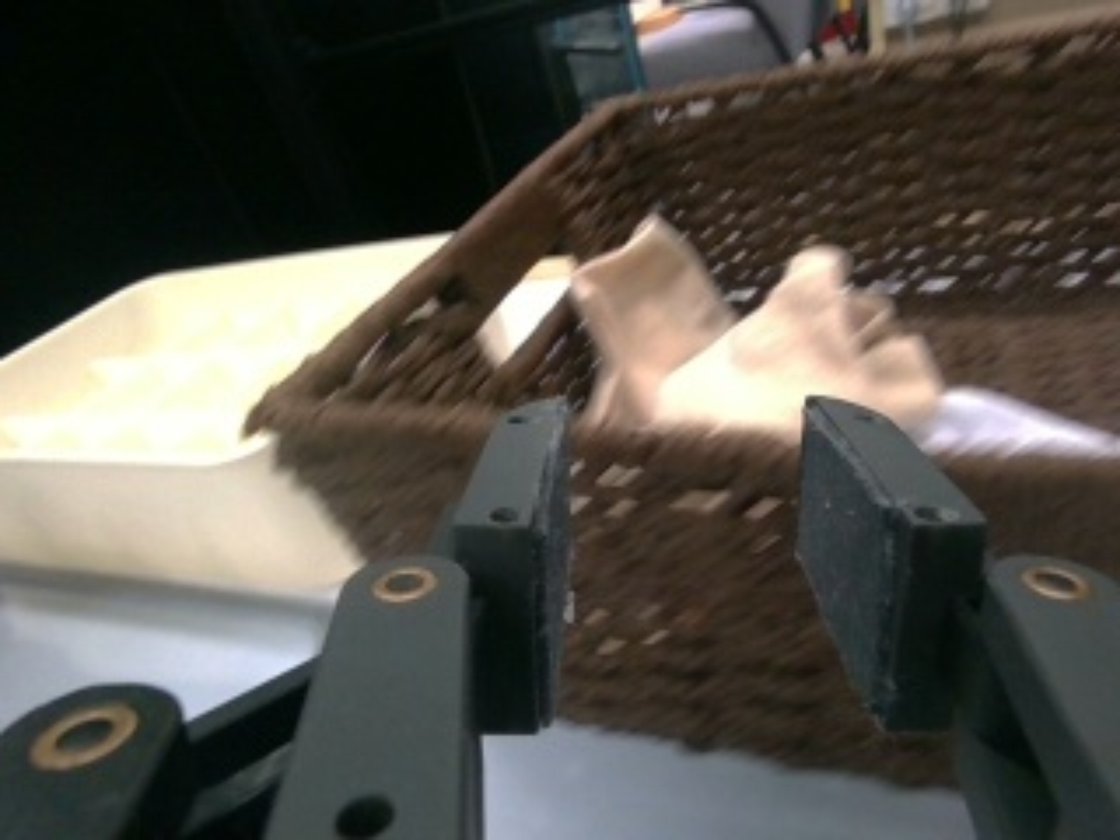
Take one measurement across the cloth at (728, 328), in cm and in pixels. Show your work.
Actual size ≈ 12.1 cm
Edges: (587, 318), (922, 344)
Size in pixels = sqrt((922 - 587)^2 + (344 - 318)^2) = 336 px
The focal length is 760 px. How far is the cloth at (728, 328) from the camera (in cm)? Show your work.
Depth = focal length * actual size / size in pixels = 760 * 12.1 / 336 = 27.4 cm
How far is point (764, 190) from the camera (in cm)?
36.7
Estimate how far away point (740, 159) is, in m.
0.36
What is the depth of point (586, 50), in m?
1.56
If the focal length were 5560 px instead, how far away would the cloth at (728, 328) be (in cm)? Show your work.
Depth = focal length * actual size / size in pixels = 5560 * 12.1 / 336 = 200.2 cm
